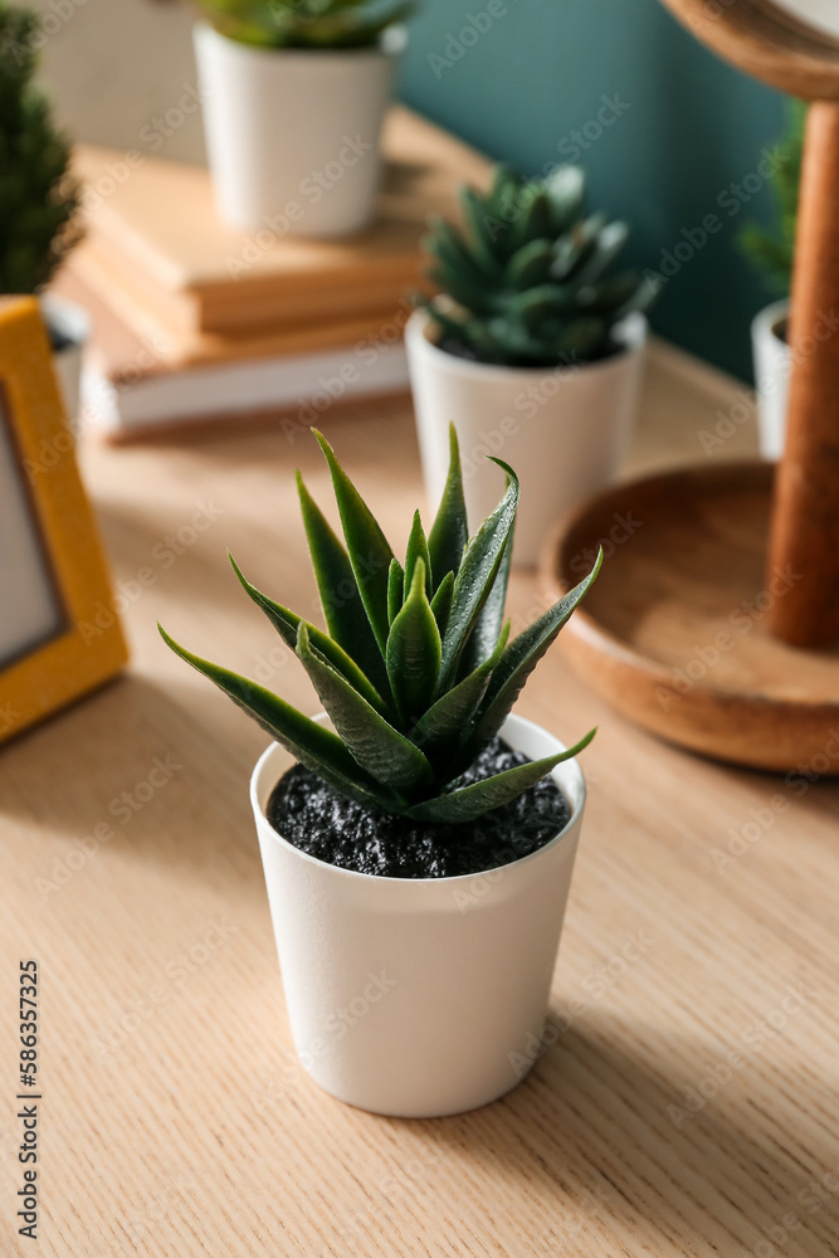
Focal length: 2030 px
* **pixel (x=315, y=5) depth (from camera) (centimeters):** 69.0
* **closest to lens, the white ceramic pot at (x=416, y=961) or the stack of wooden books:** white ceramic pot
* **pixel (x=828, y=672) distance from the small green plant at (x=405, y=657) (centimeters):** 19.0
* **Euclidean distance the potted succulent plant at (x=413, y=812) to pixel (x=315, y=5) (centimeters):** 37.1
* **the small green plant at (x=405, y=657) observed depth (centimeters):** 40.4
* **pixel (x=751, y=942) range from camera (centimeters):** 48.5
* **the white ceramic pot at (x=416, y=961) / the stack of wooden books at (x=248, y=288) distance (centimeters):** 35.9
